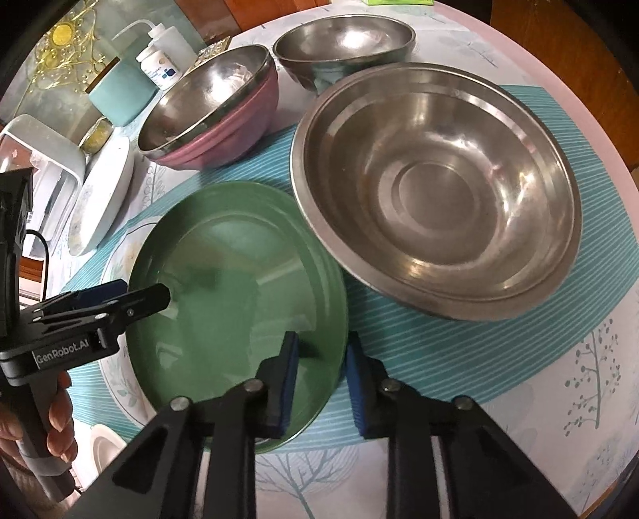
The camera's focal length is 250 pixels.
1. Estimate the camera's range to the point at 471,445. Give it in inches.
1.8 inches
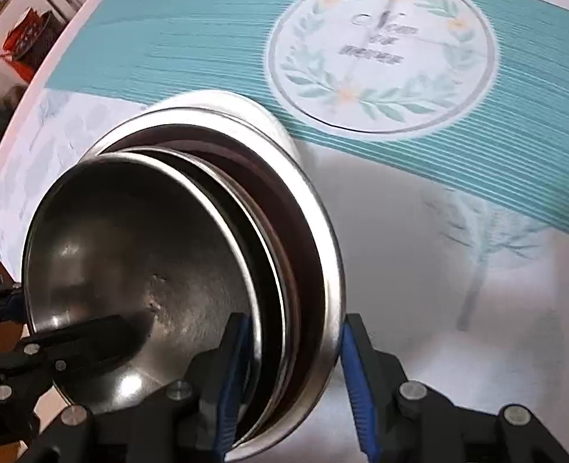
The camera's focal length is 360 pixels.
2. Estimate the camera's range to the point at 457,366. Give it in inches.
7.4 inches
